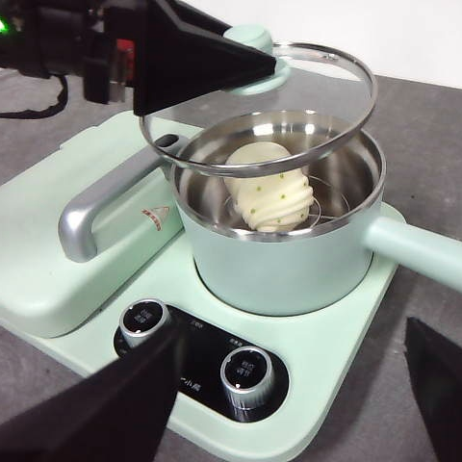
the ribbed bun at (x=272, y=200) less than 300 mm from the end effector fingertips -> Yep
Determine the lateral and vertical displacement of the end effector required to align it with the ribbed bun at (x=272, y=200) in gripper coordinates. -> Left: 16 mm / down: 23 mm
